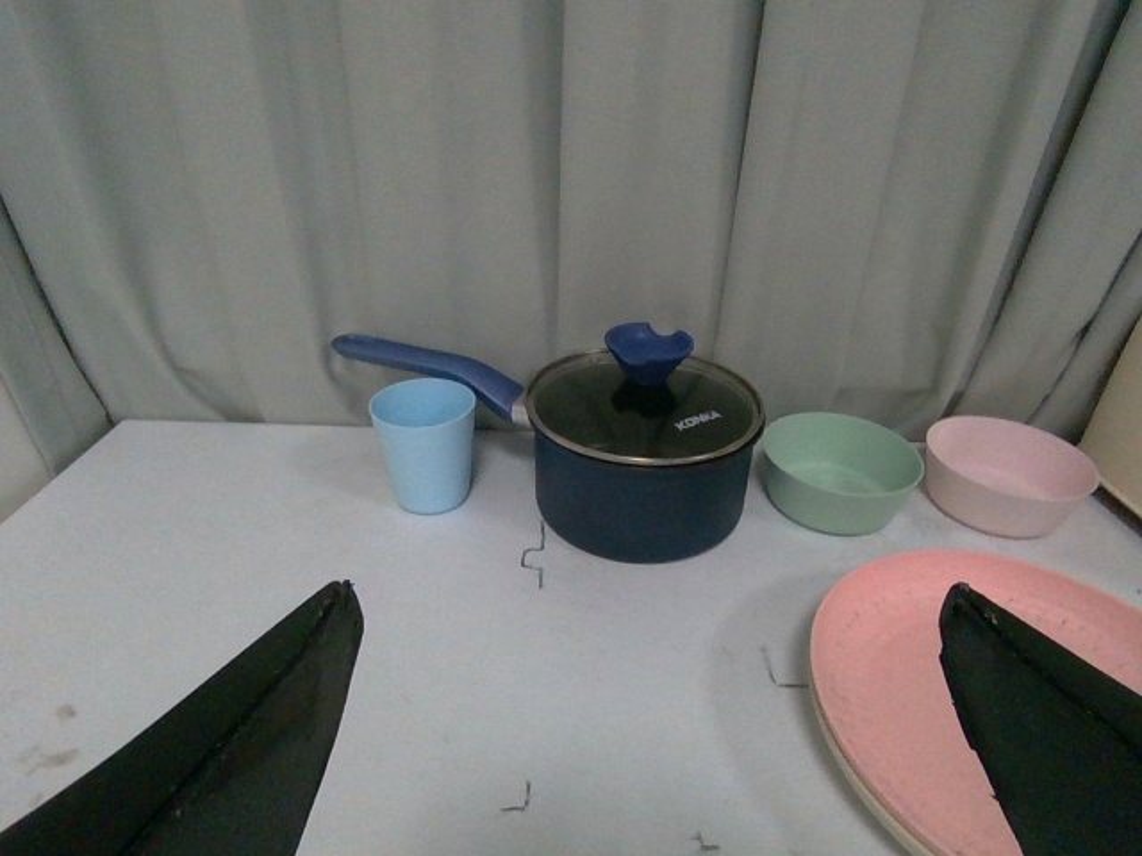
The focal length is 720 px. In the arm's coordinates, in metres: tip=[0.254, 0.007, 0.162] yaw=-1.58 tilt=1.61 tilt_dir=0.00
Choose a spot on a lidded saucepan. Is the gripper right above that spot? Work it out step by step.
Lidded saucepan: at (646, 482)
Spot straight below the gripper: below the image
Gap right in the image ≈ 0.046 m
Gap up in the image ≈ 0.310 m
Image right, in the arm's axes = (cos(yaw), sin(yaw)) = (cos(-1.58), sin(-1.58)) = (-0.009, -1.000)
Image up, in the arm's axes = (-sin(yaw), cos(yaw)) = (1.000, -0.009)
Move = gap right × image right + gap up × image up = 0.046 × (-0.009, -1.000) + 0.310 × (1.000, -0.009) = (0.310, -0.049) m
Goal = tip + move = (0.254, 0.007) + (0.310, -0.049) = (0.564, -0.042) m
Distance to move = √(0.310² + (-0.049)²) = 0.314 m
Lined up (within 0.02 m)? 0.314 ≥ 0.02, so no
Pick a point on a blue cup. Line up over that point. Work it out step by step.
Blue cup: at (427, 444)
Spot straight below the gripper: below the image
Gap right in the image ≈ -0.104 m
Gap up in the image ≈ 0.364 m
Image right, in the arm's axes = (cos(yaw), sin(yaw)) = (cos(-1.58), sin(-1.58)) = (-0.009, -1.000)
Image up, in the arm's axes = (-sin(yaw), cos(yaw)) = (1.000, -0.009)
Move = gap right × image right + gap up × image up = -0.104 × (-0.009, -1.000) + 0.364 × (1.000, -0.009) = (0.365, 0.101) m
Goal = tip + move = (0.254, 0.007) + (0.365, 0.101) = (0.619, 0.108) m
Distance to move = √(0.365² + 0.101²) = 0.379 m
Lined up before the move (within 0.02 m)? 0.379 ≥ 0.02, so no
